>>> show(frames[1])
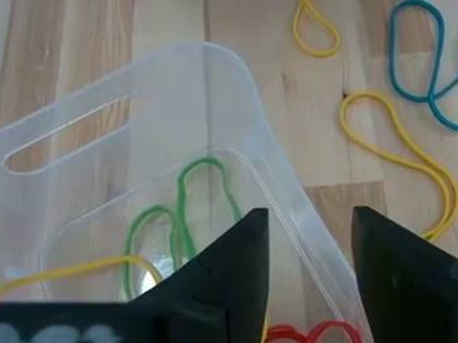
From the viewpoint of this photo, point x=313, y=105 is 9.0 in away.
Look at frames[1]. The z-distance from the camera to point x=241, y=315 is 2.6 in.
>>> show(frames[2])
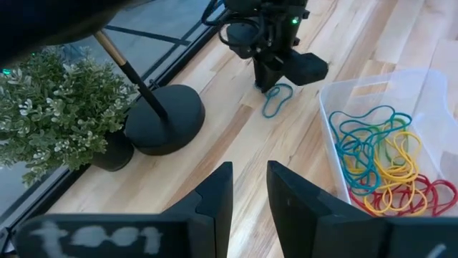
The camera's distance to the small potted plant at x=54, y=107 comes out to 9.9 in.
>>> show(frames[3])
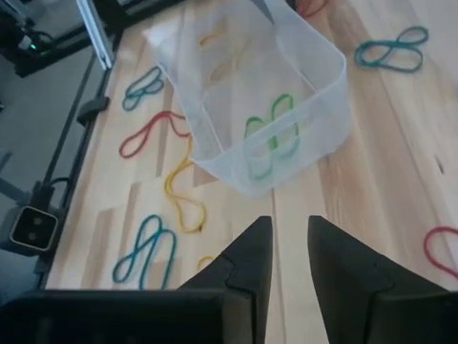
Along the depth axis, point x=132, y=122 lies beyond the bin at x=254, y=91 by 3.4 in.
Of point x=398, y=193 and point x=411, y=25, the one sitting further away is point x=411, y=25.
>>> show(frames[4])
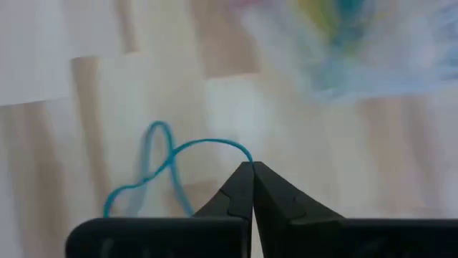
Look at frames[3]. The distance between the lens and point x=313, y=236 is 3.7 in.
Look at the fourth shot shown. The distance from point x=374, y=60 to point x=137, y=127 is 8.4 in.
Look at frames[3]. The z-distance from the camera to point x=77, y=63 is 24.9 in.
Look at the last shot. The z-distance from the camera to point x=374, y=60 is 8.4 in.
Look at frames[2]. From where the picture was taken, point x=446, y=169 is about 11.0 in away.
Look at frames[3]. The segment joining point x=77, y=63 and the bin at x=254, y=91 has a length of 17.1 in.
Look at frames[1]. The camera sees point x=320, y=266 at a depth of 7.9 in.
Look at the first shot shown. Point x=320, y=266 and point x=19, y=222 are 6.2 in apart.
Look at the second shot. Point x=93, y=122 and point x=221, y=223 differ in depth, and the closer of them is point x=221, y=223.
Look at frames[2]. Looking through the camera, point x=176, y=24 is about 94.4 in away.
